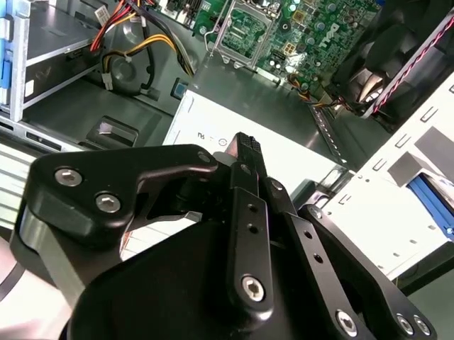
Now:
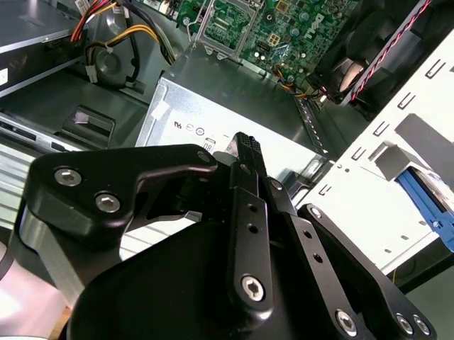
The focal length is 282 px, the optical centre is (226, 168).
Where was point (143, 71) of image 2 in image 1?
[158, 78]
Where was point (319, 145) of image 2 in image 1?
[338, 155]
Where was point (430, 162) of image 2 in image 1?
[443, 170]
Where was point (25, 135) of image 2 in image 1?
[50, 145]
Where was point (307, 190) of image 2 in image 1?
[327, 200]
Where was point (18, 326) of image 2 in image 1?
[33, 330]
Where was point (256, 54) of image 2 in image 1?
[271, 62]
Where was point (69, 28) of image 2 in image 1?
[88, 38]
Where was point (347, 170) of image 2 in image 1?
[367, 180]
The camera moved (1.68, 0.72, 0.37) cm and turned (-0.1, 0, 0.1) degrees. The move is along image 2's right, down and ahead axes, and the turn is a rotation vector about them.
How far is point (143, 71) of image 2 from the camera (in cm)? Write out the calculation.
Same point in image 1: (158, 78)
Lens distortion: small
Without the rotation = (158, 78) rotated by (0.1, 0, -0.1) degrees = (158, 78)
Shift in x = 158 - 143 = 15 px
Pixels from centre = 158 - 226 = -68 px
Depth = (focal length * move right - pixels from centre * move ahead) / shift = (282 * 1.68 - (-68) * 0.37) / 15 = (473.76 - (-25.16)) / 15 = 498.92 / 15 = 33.3 cm
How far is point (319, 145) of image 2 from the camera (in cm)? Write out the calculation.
Same point in image 1: (338, 155)
Lens distortion: small
Without the rotation = (338, 155) rotated by (0.1, 0, -0.1) degrees = (338, 154)
Shift in x = 338 - 319 = 19 px
Pixels from centre = 338 - 226 = 112 px
Depth = (focal length * move right - pixels from centre * move ahead) / shift = (282 * 1.68 - 112 * 0.37) / 19 = (473.76 - 41.44) / 19 = 432.32 / 19 = 22.8 cm
